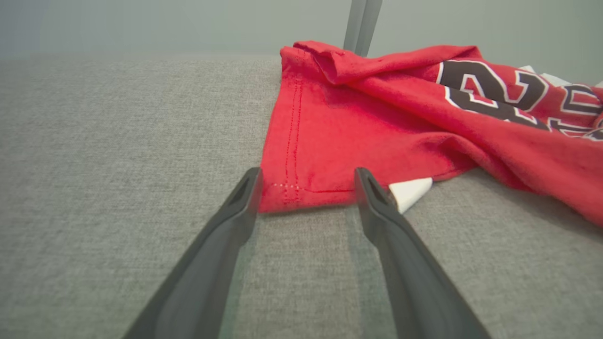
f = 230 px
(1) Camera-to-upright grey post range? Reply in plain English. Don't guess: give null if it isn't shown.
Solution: I'd estimate 20.0 inches.
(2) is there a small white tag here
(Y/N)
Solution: Y
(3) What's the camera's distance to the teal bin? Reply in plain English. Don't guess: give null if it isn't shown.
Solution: null
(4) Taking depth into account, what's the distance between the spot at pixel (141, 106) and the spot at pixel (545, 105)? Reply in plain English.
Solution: Best guess: 11.1 inches.
